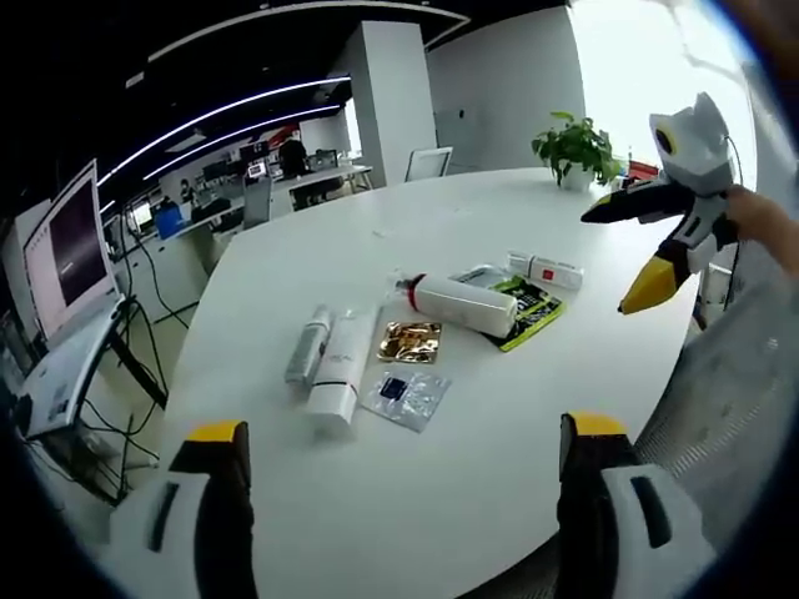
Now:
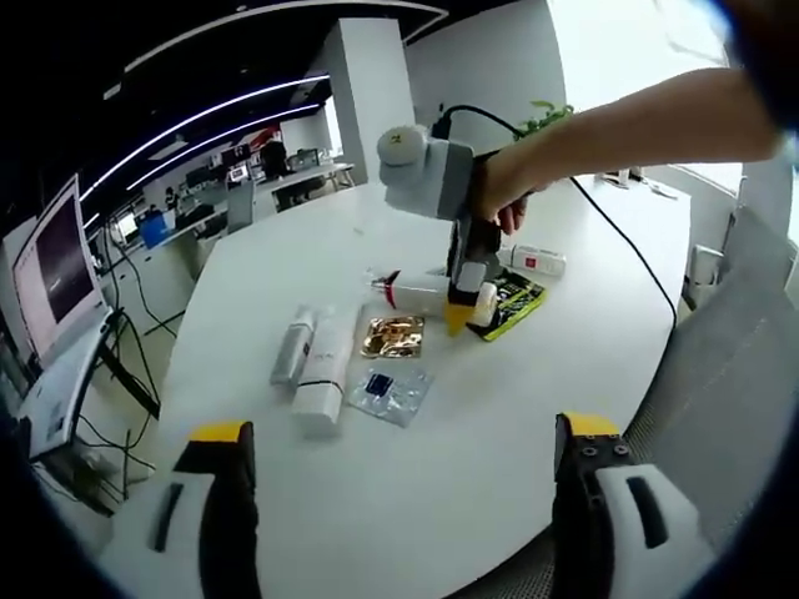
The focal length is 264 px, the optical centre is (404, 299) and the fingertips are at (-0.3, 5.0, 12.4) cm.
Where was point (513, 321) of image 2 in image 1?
[530, 332]
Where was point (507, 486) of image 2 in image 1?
[516, 492]
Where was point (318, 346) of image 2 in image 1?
[334, 347]
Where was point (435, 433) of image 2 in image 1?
[448, 439]
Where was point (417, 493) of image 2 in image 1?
[427, 497]
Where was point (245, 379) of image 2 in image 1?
[257, 376]
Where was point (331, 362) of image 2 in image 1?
[347, 363]
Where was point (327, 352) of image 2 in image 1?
[343, 353]
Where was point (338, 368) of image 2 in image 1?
[354, 370]
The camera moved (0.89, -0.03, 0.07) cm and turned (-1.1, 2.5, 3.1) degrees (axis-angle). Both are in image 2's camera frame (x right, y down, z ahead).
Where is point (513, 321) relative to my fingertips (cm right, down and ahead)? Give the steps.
Match in image 1: (530, 332)
Lens distortion: small
With the camera's turn undone = (530, 332) rotated by (1.1, -2.5, -3.1) degrees = (517, 320)
Shift in x = 517 - 513 = 4 px, too small to triangulate
Depth by eye ≈ 27.9 cm
Right of the camera ≈ 12.3 cm
Down from the camera ≈ 2.5 cm
Offset = (right, down, depth) - fingertips = (12.3, 2.5, 27.9) - (-0.3, 5.0, 12.4) = (12.6, -2.5, 15.5) cm
If I closed now, would that point be between the fingertips? no
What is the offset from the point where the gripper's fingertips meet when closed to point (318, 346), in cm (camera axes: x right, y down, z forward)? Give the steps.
Match in image 1: (334, 347)
Lens distortion: small
With the camera's turn undone = (334, 347) rotated by (1.1, -2.5, -3.1) degrees = (324, 346)
Shift in x = 324 - 318 = 6 px, too small to triangulate
Depth by eye ≈ 26.0 cm
Right of the camera ≈ -8.9 cm
Down from the camera ≈ 4.9 cm
Offset = (right, down, depth) - fingertips = (-8.9, 4.9, 26.0) - (-0.3, 5.0, 12.4) = (-8.6, -0.1, 13.6) cm
If I closed now, would that point be between the fingertips? no
